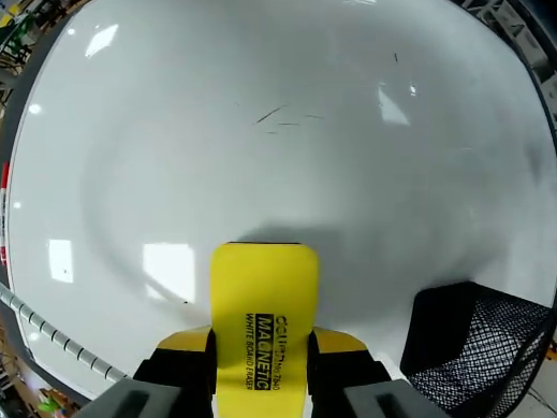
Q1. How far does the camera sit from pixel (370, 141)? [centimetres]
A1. ~13.7cm

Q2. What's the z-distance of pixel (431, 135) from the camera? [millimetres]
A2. ~139mm

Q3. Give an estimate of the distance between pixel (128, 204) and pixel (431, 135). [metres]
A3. ~0.228m

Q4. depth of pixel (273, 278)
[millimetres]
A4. ~89mm

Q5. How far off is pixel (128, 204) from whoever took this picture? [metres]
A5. ~0.131m

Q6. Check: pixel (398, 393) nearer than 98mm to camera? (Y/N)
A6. Y

